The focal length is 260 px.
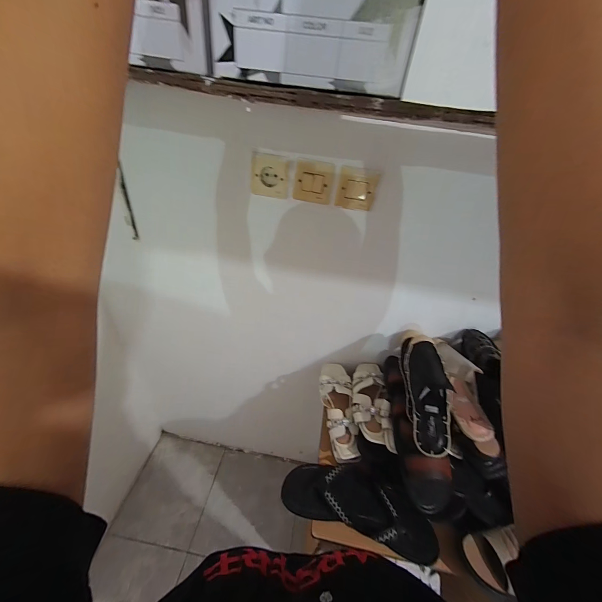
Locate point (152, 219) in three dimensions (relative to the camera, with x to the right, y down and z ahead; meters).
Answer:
(-0.382, -0.210, 0.677)

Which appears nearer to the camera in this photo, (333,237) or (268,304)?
(333,237)

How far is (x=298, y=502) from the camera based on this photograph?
1.855ft

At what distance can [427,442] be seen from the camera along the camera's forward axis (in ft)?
1.737

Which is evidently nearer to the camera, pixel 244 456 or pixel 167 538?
pixel 167 538

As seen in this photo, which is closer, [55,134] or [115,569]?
[55,134]

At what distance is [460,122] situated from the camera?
19.1 cm

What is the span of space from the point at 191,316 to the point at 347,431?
61.5 centimetres

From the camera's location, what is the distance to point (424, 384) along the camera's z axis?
0.571 m

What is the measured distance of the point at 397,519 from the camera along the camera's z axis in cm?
56.4

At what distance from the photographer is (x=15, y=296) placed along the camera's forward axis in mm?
111

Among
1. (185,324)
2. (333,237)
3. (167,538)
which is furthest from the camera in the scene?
(167,538)

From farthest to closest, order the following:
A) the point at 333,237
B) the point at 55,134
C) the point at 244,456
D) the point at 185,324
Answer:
the point at 244,456
the point at 185,324
the point at 333,237
the point at 55,134

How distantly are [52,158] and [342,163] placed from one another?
484 millimetres

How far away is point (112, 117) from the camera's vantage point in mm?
126

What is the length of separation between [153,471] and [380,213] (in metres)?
1.443

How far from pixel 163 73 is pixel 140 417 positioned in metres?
1.131

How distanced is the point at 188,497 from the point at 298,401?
24.51 inches

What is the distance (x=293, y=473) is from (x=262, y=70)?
2.269ft

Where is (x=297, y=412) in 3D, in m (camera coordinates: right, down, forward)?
(-0.017, 0.570, 1.348)

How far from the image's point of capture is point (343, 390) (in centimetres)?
74.8

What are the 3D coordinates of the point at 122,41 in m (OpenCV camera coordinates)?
(-0.083, -0.121, 0.123)

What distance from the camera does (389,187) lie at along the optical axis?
1.773 feet
